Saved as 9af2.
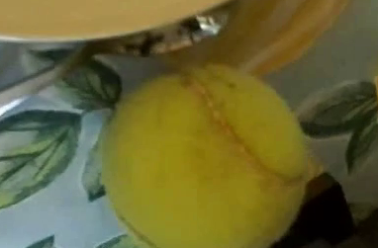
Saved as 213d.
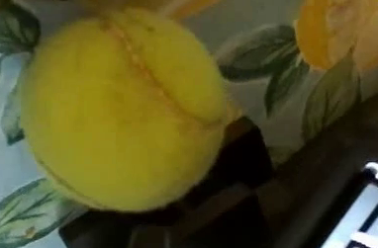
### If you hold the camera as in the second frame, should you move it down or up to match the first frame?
Up.

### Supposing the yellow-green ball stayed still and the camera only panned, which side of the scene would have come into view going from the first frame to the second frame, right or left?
Right.

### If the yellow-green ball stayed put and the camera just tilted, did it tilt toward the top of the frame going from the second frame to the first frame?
Yes.

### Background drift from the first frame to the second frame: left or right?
Left.

